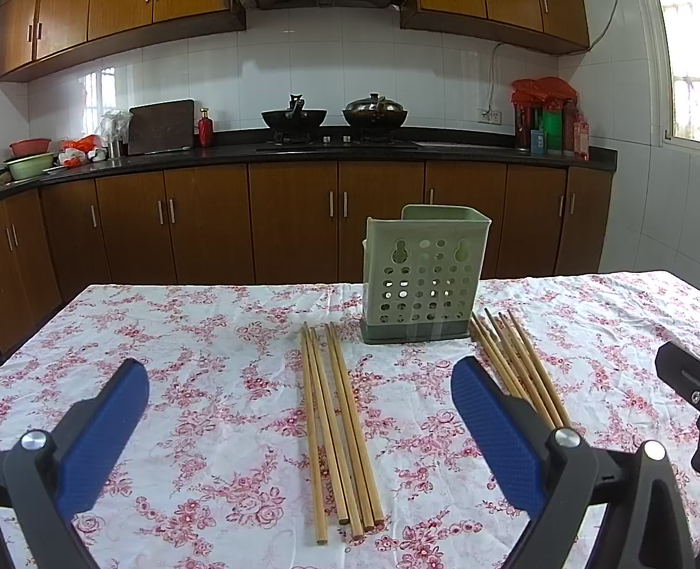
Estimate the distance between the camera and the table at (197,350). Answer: ~0.37 m.
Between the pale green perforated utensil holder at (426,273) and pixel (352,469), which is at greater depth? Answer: The pale green perforated utensil holder at (426,273).
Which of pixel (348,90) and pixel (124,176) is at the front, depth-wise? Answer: Pixel (124,176).
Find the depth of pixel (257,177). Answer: ~1.43 m.
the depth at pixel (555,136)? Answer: ~1.79 m.
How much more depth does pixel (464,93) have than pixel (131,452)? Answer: ~1.66 m.
